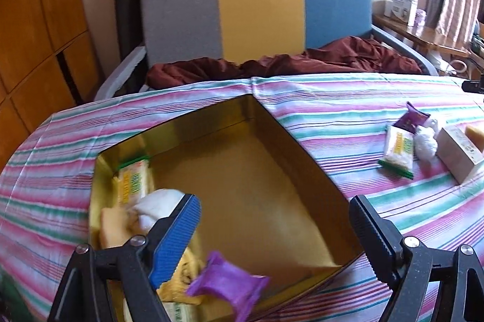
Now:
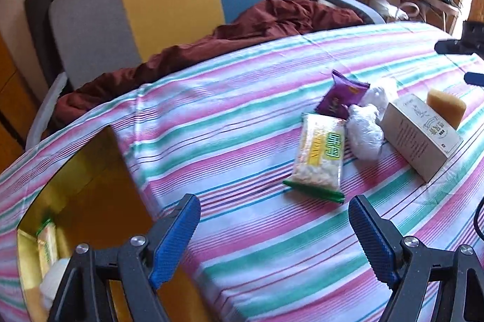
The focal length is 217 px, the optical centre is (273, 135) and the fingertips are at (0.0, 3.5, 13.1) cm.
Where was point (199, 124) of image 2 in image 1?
[314, 116]
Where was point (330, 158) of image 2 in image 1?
[406, 152]
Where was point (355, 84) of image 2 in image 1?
[421, 113]
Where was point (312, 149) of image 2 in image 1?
[396, 145]
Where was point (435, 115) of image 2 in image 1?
[469, 140]
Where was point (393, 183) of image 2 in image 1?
[439, 179]
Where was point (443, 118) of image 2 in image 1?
[473, 144]
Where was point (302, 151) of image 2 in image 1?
[390, 145]
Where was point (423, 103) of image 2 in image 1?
[462, 133]
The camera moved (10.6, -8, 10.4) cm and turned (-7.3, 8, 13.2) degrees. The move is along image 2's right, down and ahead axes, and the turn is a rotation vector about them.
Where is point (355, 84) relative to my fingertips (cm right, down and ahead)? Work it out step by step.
Same point in image 1: (421, 113)
Lens distortion: too large to triangulate
Depth by eye ≈ 26.6 cm
Right of the camera ≈ 10.8 cm
Down from the camera ≈ -6.7 cm
Offset = (right, down, depth) - fingertips = (10.8, -6.7, 26.6) - (0.0, 3.5, 13.1) = (10.8, -10.2, 13.5) cm
Between the fingers? no
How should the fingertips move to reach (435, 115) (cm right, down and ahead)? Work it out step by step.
Same point in image 1: (469, 140)
Lens distortion: too large to triangulate
Depth by eye ≈ 20.8 cm
Right of the camera ≈ 19.7 cm
Down from the camera ≈ -2.5 cm
Offset = (right, down, depth) - fingertips = (19.7, -2.5, 20.8) - (0.0, 3.5, 13.1) = (19.7, -6.0, 7.7) cm
Between the fingers? no
